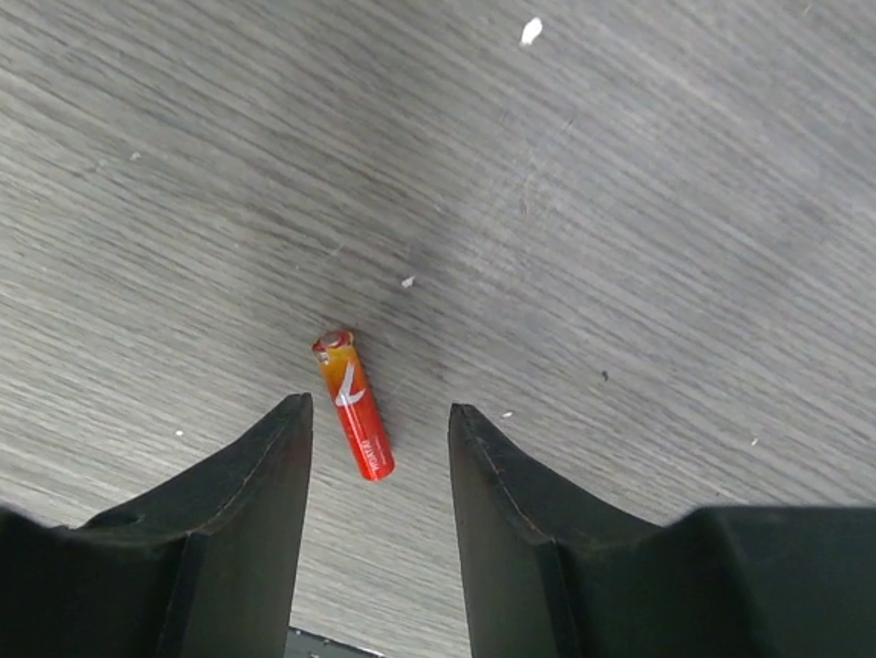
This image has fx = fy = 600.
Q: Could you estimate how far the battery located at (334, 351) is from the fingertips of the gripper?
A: 1.9 cm.
